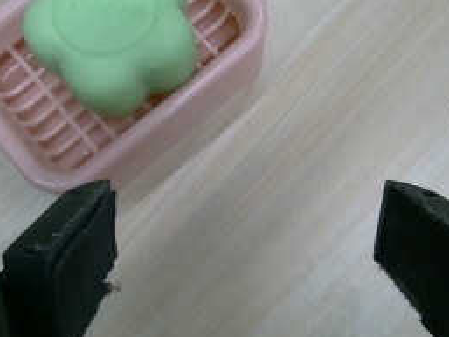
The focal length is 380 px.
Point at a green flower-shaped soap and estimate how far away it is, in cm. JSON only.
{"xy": [105, 25], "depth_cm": 13.6}
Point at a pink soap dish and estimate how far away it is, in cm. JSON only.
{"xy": [67, 147], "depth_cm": 16.5}
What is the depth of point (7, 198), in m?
0.18
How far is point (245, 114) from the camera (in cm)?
18.3
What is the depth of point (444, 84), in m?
0.19
